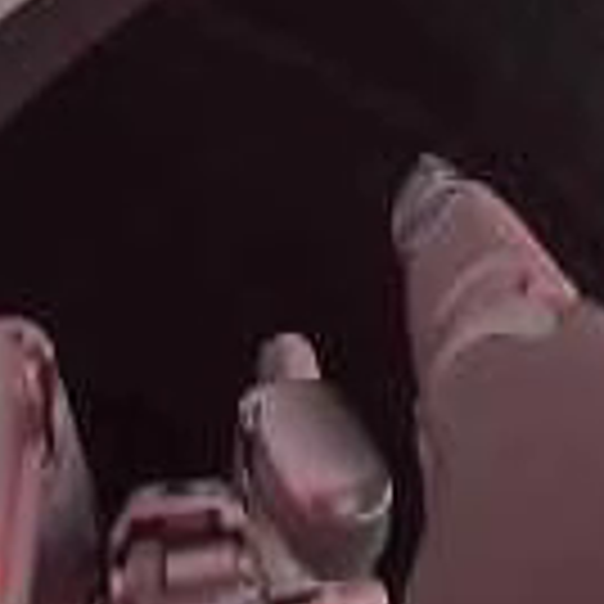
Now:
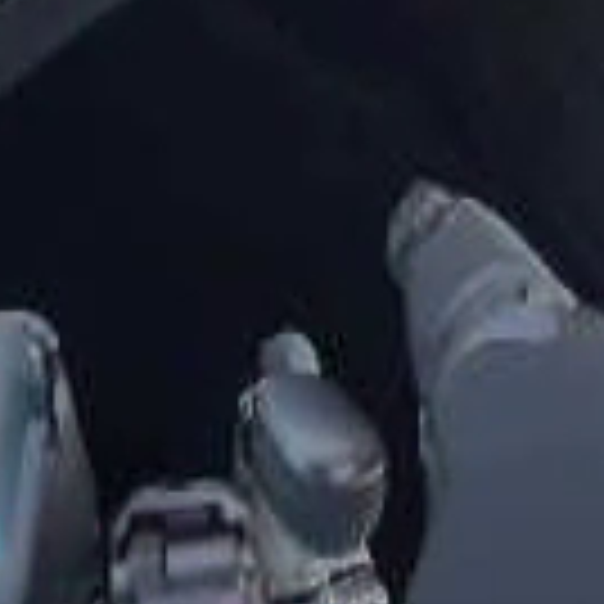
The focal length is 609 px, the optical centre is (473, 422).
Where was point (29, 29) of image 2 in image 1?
[28, 56]
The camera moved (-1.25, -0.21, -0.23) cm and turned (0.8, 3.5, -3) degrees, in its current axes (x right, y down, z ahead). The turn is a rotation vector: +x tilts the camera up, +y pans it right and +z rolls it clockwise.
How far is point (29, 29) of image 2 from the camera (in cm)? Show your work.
In image 1: (28, 56)
Lens distortion: too large to triangulate
Depth by eye ≈ 21.8 cm
